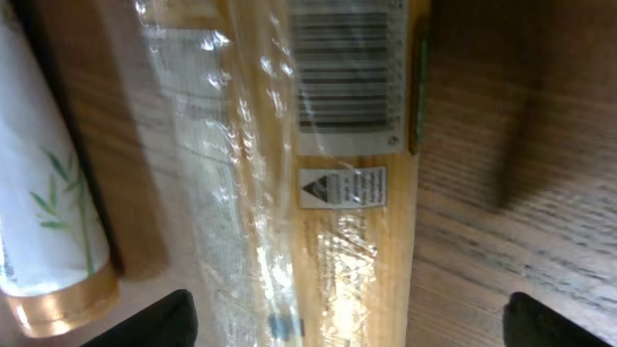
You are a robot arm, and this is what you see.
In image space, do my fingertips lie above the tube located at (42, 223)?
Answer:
No.
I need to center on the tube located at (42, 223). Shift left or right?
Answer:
That's left.
